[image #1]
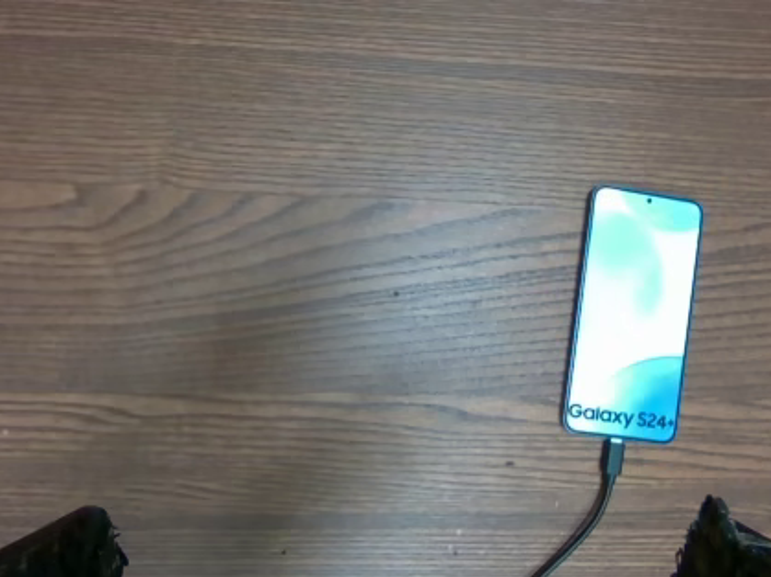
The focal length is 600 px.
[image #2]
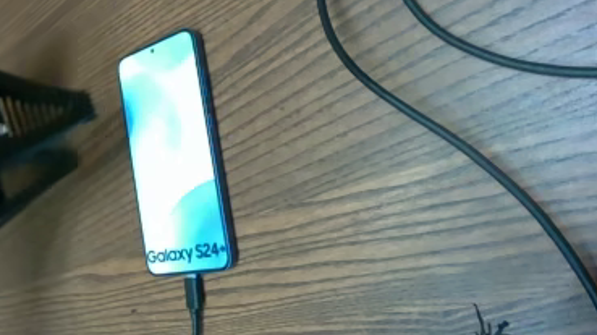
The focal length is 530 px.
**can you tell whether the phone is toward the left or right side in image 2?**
left

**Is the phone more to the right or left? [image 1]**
right

